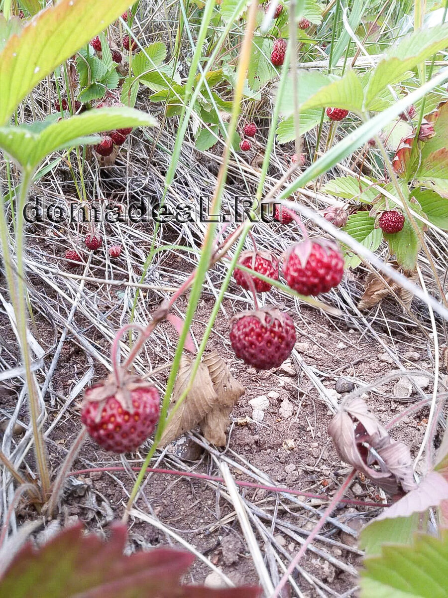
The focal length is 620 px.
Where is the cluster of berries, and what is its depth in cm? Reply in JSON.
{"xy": [273, 323], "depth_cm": 13.2}
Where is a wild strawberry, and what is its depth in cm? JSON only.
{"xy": [120, 412], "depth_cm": 11.2}
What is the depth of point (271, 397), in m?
0.195
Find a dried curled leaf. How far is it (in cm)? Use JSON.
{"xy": [371, 447], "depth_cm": 13.8}
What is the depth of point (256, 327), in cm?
13.3
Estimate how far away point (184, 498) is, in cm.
15.8
